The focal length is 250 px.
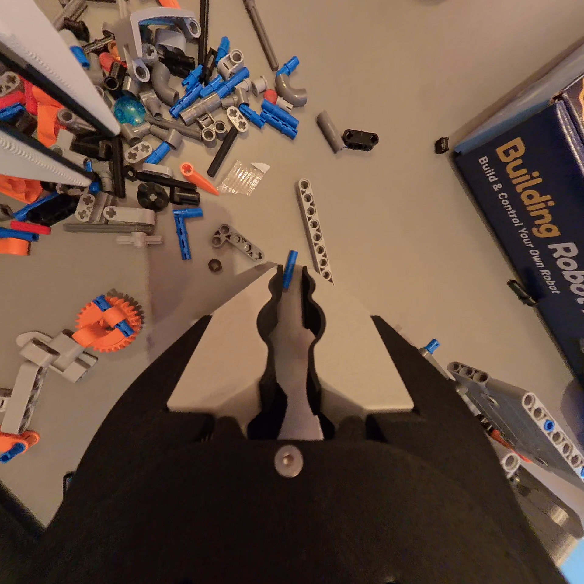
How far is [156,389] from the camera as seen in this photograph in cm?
6.7

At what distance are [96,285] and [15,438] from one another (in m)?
0.09

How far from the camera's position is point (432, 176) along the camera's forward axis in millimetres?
170

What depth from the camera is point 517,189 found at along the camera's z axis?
14.8 cm

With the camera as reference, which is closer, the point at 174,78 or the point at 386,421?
the point at 386,421

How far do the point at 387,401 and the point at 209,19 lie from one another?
0.21 m

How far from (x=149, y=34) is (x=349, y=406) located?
0.21 metres

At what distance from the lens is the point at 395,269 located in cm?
17.0

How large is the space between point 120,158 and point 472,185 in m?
0.22

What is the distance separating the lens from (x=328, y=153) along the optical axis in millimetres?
158

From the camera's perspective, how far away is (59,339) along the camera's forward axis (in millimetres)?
129

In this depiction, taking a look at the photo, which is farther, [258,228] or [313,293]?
[258,228]

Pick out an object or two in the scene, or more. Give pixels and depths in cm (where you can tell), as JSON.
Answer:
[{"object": "orange gear", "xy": [107, 322]}, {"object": "long grey beam", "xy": [313, 227], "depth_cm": 15.6}, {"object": "blue kit box", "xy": [521, 205], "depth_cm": 15.1}, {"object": "grey assembly", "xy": [521, 417], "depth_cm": 11.1}, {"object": "short angled beam", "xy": [237, 241], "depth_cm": 15.0}, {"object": "blue pin", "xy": [290, 268], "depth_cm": 15.3}]

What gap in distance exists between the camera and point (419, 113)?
167 millimetres

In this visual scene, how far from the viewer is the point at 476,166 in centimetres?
15.9

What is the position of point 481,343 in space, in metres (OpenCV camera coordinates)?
(0.142, 0.038, 0.184)

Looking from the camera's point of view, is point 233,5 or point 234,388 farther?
point 233,5

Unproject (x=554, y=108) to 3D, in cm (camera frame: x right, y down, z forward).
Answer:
(12.3, -8.6, 11.5)
